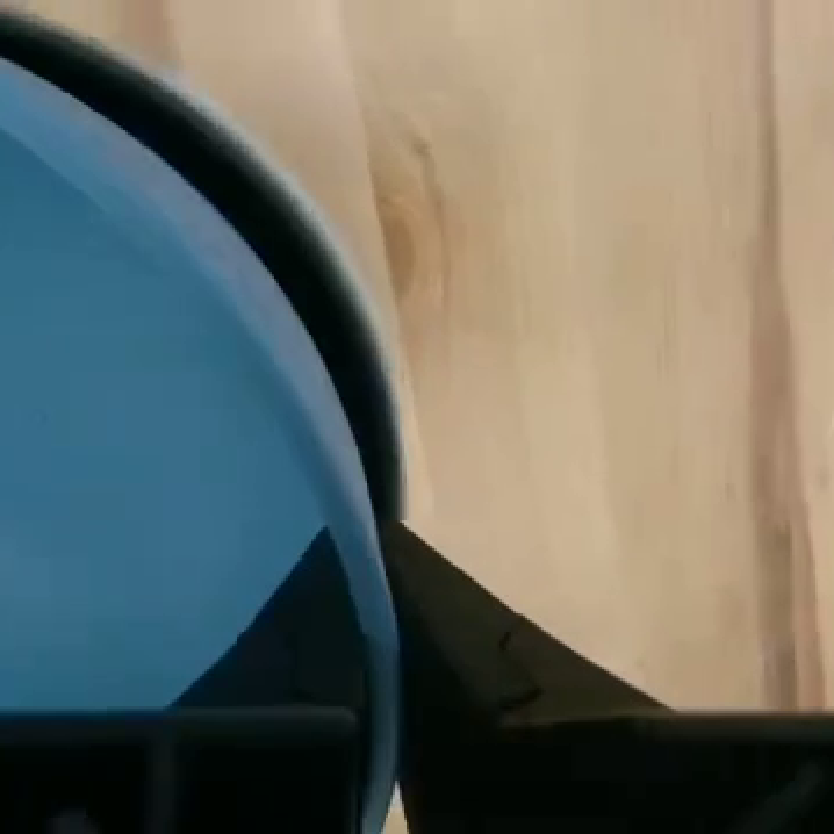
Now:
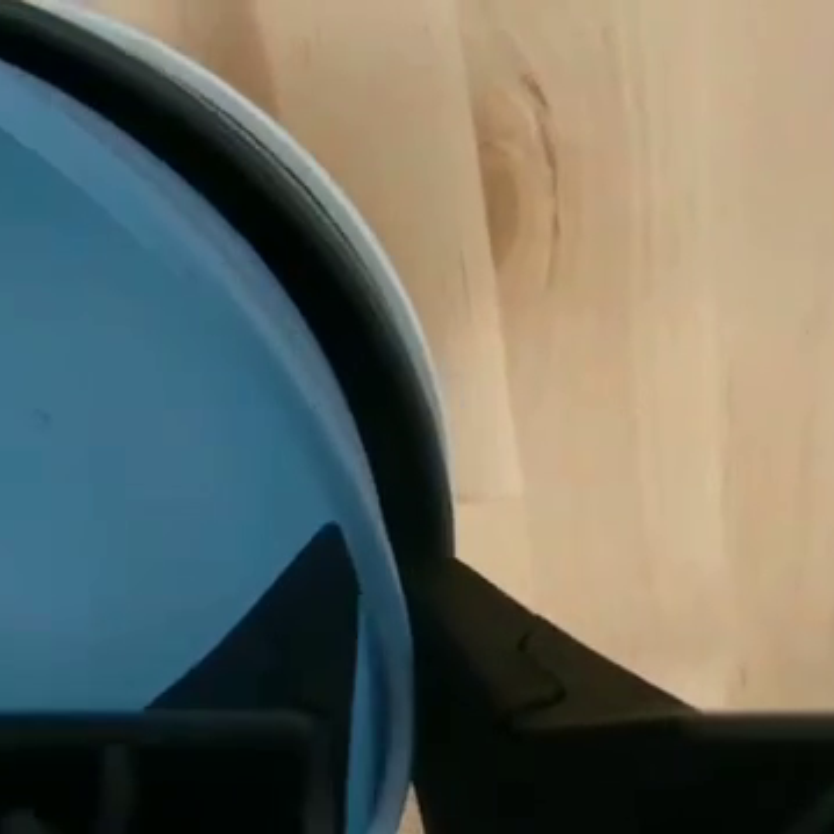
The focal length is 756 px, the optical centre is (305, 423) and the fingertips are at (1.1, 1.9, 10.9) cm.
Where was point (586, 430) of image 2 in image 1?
[486, 446]
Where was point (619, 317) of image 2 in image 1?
[506, 345]
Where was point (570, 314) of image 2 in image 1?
[464, 344]
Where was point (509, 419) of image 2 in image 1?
[418, 438]
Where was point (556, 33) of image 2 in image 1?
[437, 105]
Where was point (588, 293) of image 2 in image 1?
[479, 325]
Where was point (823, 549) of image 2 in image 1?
[696, 543]
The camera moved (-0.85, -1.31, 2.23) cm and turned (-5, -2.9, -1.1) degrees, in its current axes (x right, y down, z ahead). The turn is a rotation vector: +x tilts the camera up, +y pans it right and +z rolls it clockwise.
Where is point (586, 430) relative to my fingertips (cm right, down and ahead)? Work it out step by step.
Same point in image 1: (486, 446)
Lens distortion: small
Without the rotation = (486, 446) rotated by (5, 2.9, 1.1) degrees = (527, 384)
Shift in x = 527 - 586 = -59 px
Pixels from centre = 527 - 305 = 222 px
Depth = (focal length * move right - pixels from centre * move ahead) / shift = (756 * (-0.85) - 222 * 2.23) / (-59) = (-642.6 - 495.06) / (-59) = -1137.66 / (-59) = 19.3 cm
Right of the camera = (x - centre x) * depth / focal length = (586 - 305) * 19.3 / 756 = 7.2 cm
Down from the camera = (y - centre y) * depth / focal length = (430 - 423) * 19.3 / 756 = 0.2 cm
Offset = (right, down, depth) - fingertips = (7.2, 0.2, 19.3) - (1.1, 1.9, 10.9) = (6.1, -1.7, 8.4) cm
Between the fingers? no
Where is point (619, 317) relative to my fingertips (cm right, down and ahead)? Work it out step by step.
Same point in image 1: (506, 345)
Lens distortion: small
Without the rotation = (506, 345) rotated by (5, 2.9, 1.1) degrees = (553, 280)
Shift in x = 553 - 619 = -66 px
Pixels from centre = 553 - 305 = 248 px
Depth = (focal length * move right - pixels from centre * move ahead) / shift = (756 * (-0.85) - 248 * 2.23) / (-66) = (-642.6 - 553.04) / (-66) = -1195.64 / (-66) = 18.1 cm
Right of the camera = (x - centre x) * depth / focal length = (619 - 305) * 18.1 / 756 = 7.5 cm
Down from the camera = (y - centre y) * depth / focal length = (317 - 423) * 18.1 / 756 = -2.5 cm
Offset = (right, down, depth) - fingertips = (7.5, -2.5, 18.1) - (1.1, 1.9, 10.9) = (6.4, -4.4, 7.2) cm
Between the fingers? no
